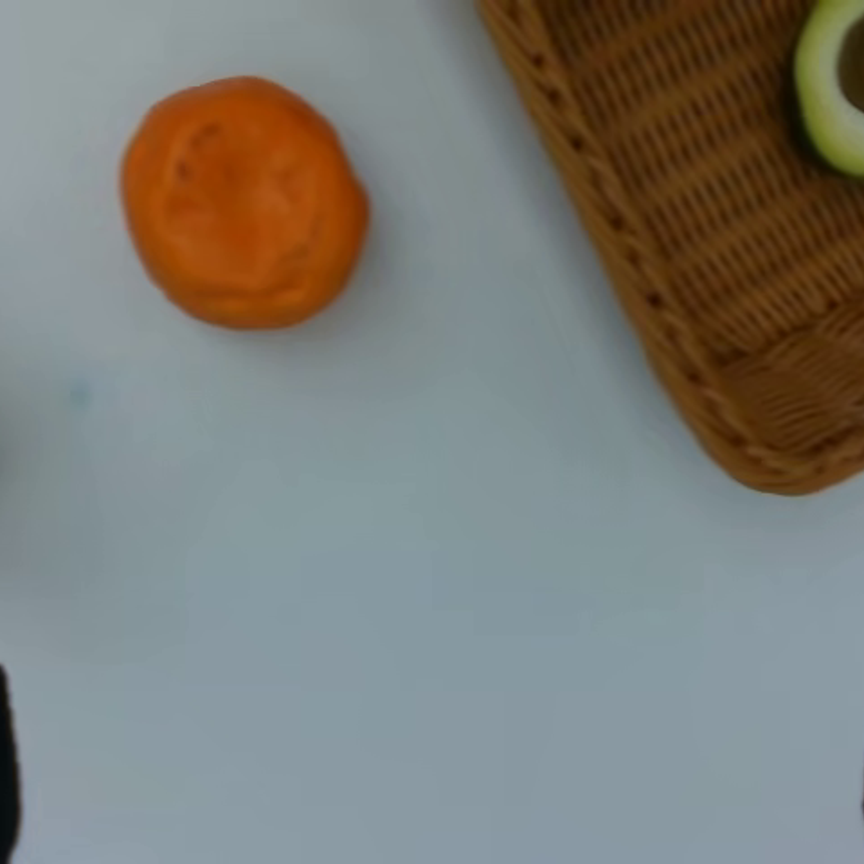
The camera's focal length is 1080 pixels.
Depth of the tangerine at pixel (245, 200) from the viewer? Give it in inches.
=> 11.8in.
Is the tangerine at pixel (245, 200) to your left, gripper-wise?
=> Yep.
